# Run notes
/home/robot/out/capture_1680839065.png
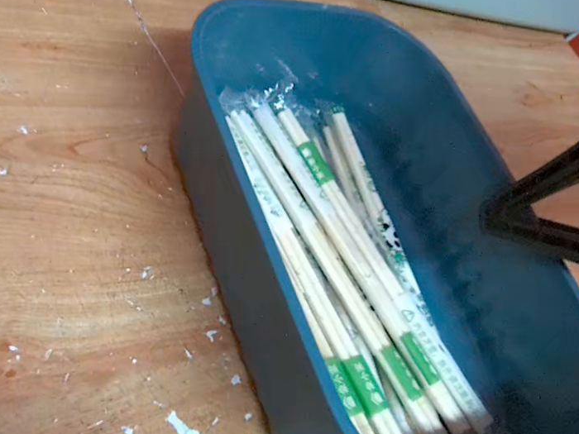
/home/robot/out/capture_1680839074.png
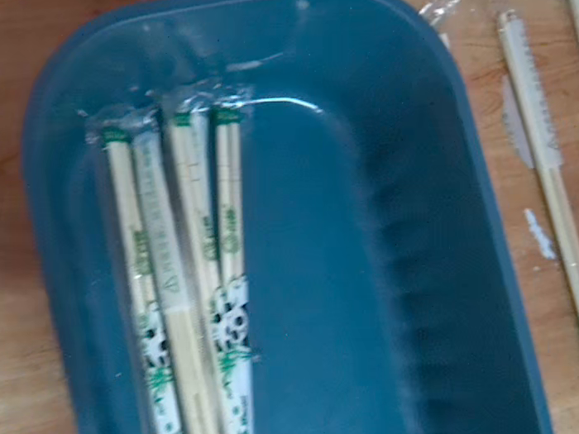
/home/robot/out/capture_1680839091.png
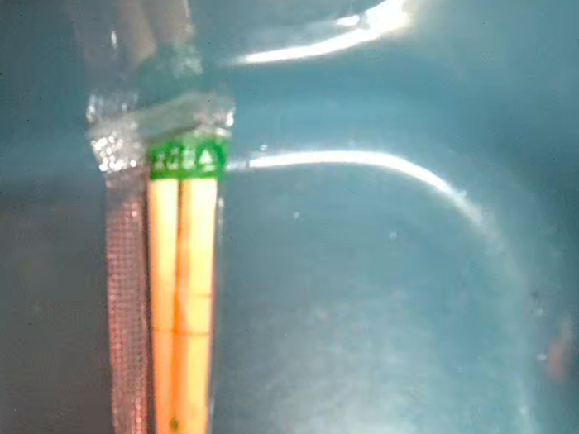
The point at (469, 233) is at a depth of 92mm.
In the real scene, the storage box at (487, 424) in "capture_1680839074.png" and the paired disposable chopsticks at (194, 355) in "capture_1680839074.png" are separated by 124mm, point to point.
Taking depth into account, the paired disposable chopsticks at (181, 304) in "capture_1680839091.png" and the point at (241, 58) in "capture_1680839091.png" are 33mm apart.
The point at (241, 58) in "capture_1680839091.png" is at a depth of 81mm.
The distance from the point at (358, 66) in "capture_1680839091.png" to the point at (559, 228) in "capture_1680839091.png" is 38mm.
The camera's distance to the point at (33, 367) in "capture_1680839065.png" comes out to 202mm.
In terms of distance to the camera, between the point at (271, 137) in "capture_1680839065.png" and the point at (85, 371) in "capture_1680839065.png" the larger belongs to the point at (271, 137) in "capture_1680839065.png".
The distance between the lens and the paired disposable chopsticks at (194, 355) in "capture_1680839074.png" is 226mm.
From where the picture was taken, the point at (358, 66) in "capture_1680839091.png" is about 86mm away.
